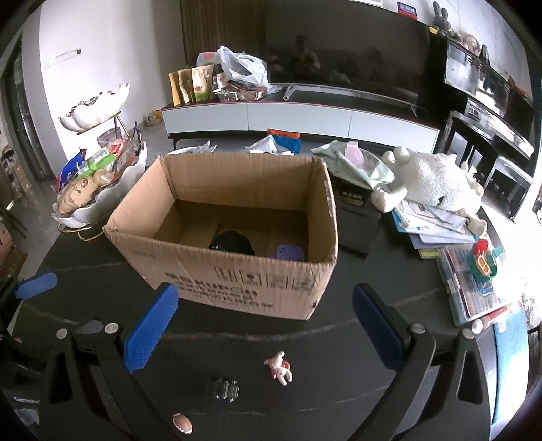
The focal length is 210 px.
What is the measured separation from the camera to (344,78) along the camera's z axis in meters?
1.120

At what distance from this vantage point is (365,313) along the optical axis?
0.087 m

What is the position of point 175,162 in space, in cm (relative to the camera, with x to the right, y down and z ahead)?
(-12.9, -8.4, 27.0)

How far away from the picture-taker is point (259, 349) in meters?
0.228

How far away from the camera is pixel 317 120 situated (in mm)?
1138

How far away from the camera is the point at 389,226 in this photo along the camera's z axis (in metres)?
0.357

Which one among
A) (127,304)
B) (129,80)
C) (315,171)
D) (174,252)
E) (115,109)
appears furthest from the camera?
(129,80)

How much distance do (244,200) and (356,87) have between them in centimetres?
142.1

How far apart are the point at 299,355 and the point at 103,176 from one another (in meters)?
0.450

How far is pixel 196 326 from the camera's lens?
0.249 metres

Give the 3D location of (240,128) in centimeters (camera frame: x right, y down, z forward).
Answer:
(-16.5, -61.1, 128.3)

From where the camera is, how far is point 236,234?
28.4cm

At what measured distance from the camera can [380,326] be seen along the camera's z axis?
2.84 inches

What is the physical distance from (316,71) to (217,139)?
97.3 cm

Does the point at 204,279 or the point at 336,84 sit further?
the point at 336,84

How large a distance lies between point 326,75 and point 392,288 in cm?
142.1

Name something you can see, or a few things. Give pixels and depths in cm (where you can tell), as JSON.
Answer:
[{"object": "cardboard box", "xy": [237, 237], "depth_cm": 28.0}, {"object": "small black toy", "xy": [224, 388], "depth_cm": 17.0}, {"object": "tiny football", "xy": [183, 422]}]

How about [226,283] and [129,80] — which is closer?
[226,283]
